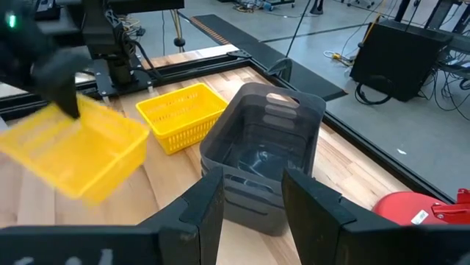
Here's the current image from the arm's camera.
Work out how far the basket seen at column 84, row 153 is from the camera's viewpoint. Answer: I'd estimate 33.4 centimeters.
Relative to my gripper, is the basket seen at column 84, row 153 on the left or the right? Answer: For the basket seen at column 84, row 153, it's left.
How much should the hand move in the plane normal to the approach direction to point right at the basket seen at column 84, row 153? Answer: Move 22.3 centimeters left and 8.7 centimeters down.
